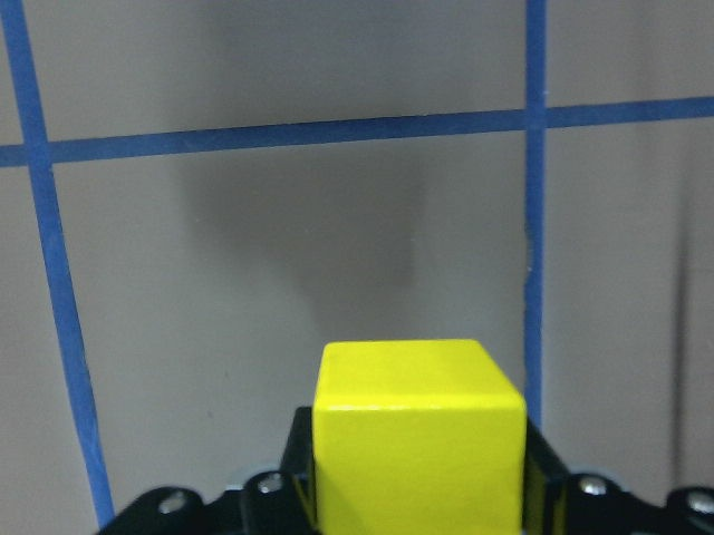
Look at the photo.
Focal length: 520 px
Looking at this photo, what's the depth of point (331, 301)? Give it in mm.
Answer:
265 millimeters
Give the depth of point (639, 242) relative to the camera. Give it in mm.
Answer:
271 millimeters
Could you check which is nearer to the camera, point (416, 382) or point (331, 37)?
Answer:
Point (416, 382)
